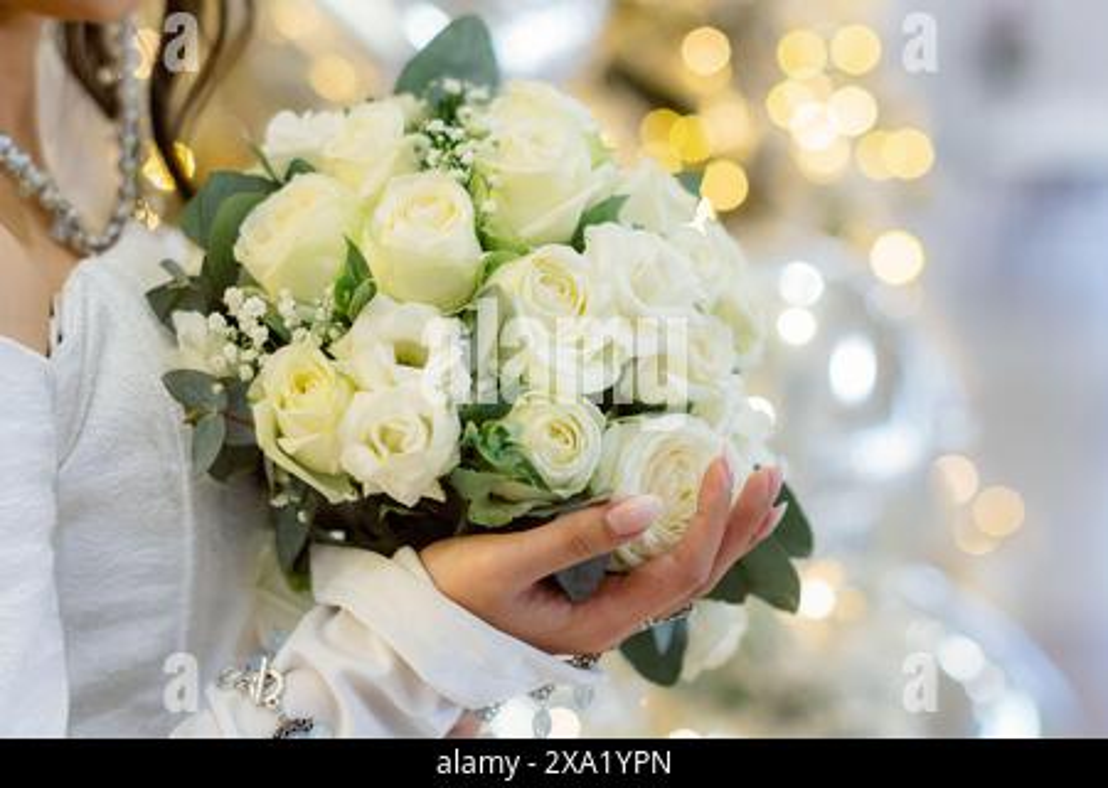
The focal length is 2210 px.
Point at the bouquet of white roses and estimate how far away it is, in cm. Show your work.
Pixel: (466, 328)
Endpoints: (185, 225), (806, 525)
Apparent size = sqrt((806 - 185)**2 + (525 - 225)**2) = 690 px
Real size ~ 27.5 cm
Depth = focal length * real size / apparent size = 2210 * 27.5 / 690 = 88.1 cm
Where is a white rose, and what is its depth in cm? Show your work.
Pixel: (537, 166)
Endpoints: (537, 87), (537, 245)
Apparent size = 245 - 87 = 158 px
Real size ~ 6.4 cm
Depth = focal length * real size / apparent size = 2210 * 6.4 / 158 = 89.5 cm
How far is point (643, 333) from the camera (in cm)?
87.4
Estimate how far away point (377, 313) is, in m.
0.868
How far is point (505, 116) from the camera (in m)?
0.935
